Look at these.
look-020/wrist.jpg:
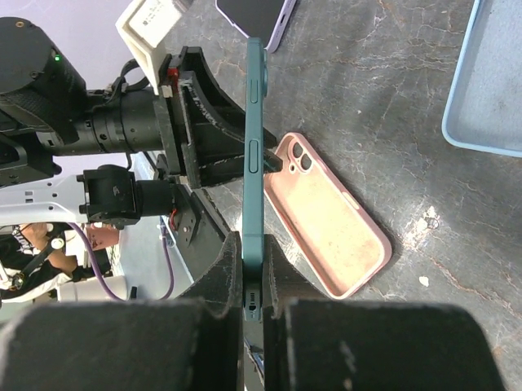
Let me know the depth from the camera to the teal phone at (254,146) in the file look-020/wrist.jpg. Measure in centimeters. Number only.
13.2

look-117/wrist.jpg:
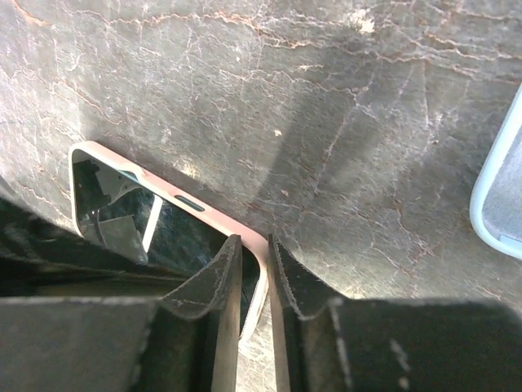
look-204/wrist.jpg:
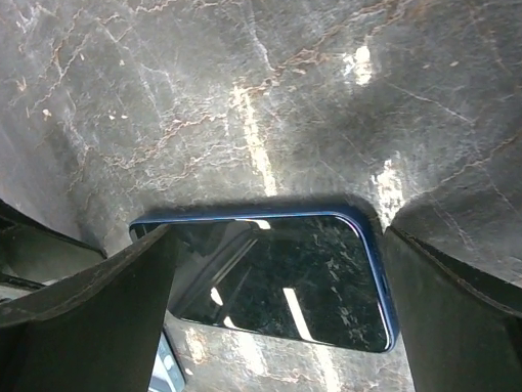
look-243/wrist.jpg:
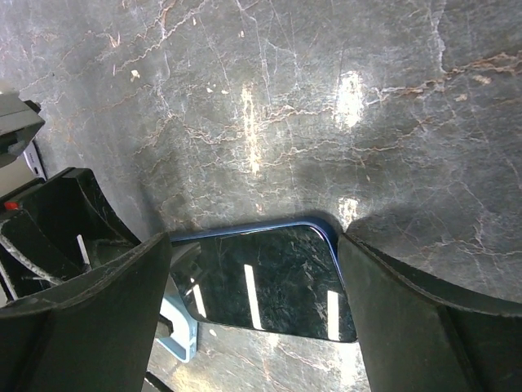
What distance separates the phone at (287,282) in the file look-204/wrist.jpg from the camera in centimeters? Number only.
18.2

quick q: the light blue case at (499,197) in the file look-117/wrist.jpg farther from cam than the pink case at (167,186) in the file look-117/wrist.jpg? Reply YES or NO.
NO

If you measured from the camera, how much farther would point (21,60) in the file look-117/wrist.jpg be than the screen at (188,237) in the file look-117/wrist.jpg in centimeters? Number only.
4.7

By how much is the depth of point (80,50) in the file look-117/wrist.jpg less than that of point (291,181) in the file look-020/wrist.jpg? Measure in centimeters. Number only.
14.0

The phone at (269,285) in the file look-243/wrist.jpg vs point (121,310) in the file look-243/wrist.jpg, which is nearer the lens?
point (121,310) in the file look-243/wrist.jpg

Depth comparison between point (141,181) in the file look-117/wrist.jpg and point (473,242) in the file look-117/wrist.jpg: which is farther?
point (141,181) in the file look-117/wrist.jpg

